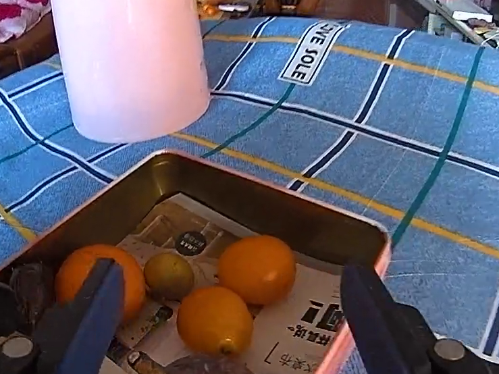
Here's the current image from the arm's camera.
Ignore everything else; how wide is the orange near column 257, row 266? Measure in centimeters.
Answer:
I'd put it at 3.8 centimeters.
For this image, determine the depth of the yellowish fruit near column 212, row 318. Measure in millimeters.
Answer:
About 170 millimeters.
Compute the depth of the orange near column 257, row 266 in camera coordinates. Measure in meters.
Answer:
Roughly 0.192 meters from the viewpoint.
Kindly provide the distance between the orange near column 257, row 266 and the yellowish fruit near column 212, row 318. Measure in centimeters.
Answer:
Roughly 3.5 centimeters.
